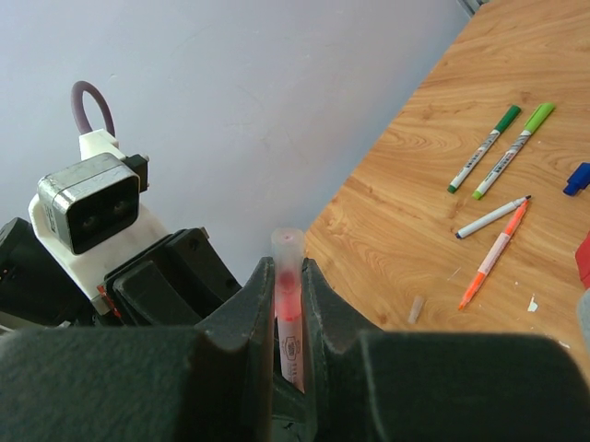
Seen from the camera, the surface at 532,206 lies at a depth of 37.5 centimetres.
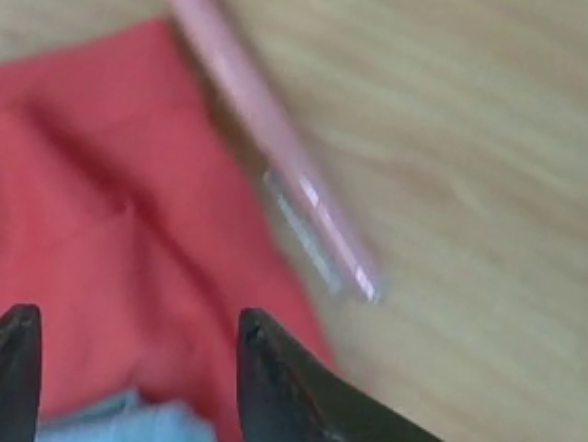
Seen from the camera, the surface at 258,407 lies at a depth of 11.9 centimetres.
